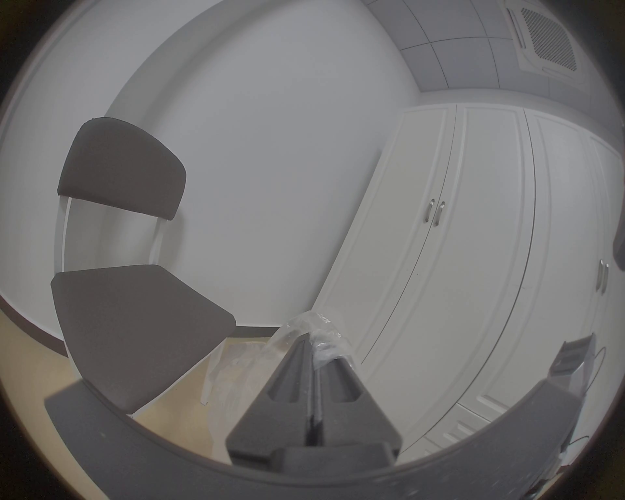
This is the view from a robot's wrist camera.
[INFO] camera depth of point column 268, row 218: 32.2 in.
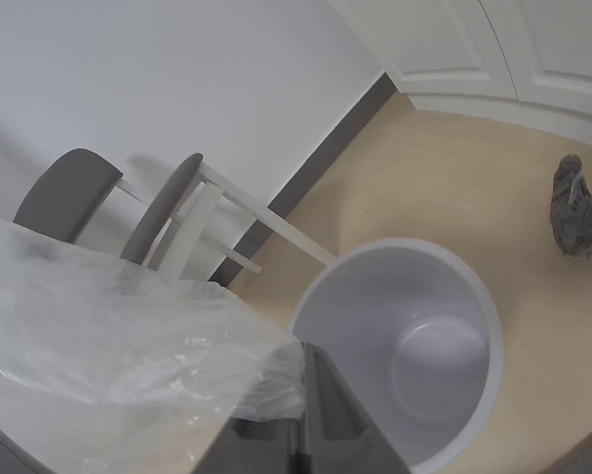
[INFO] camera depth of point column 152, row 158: 28.6 in.
